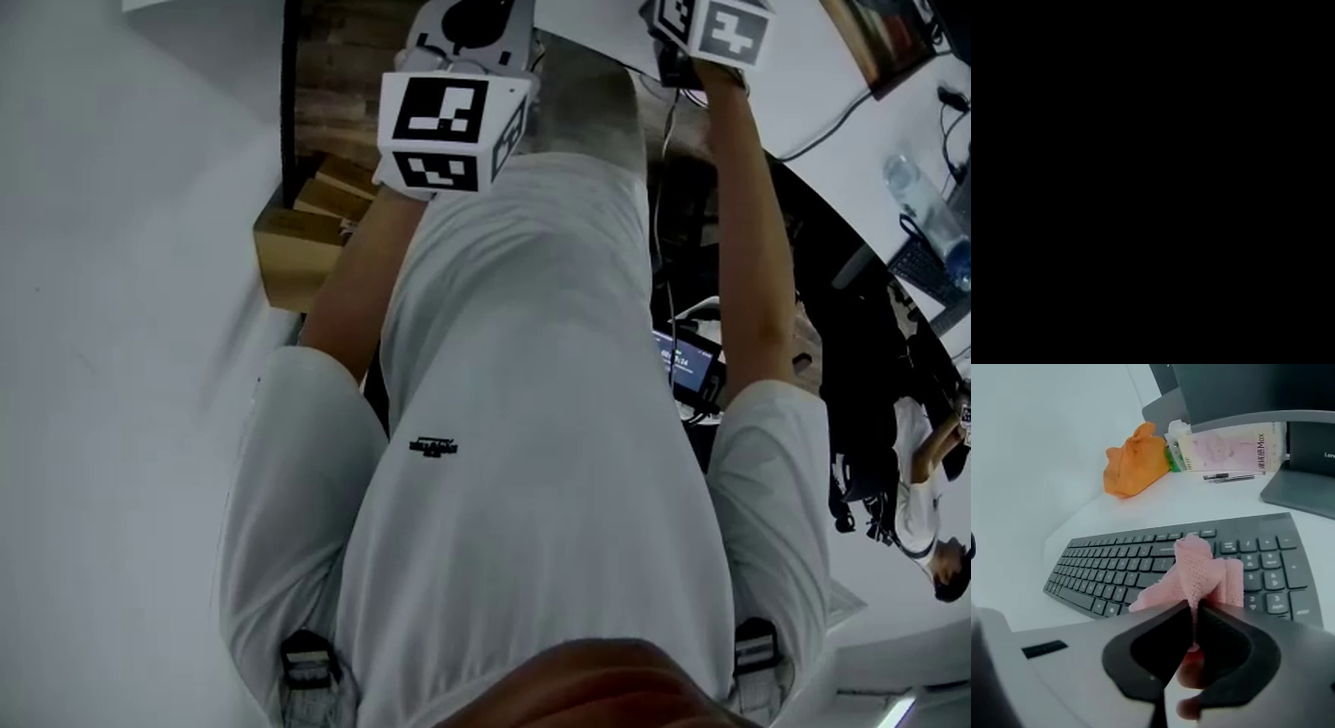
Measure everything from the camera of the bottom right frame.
### Distance from the dark keyboard located at (1116, 565) to the orange bag located at (1136, 461)? [m] Format: JSON
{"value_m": 0.347}

### Distance from the pink cloth located at (1195, 573) to the surface at (1221, 574)? [m] Format: JSON
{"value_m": 0.020}

### Distance from the pink packet located at (1228, 449) to the surface at (1133, 531)? [m] Format: JSON
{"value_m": 0.276}

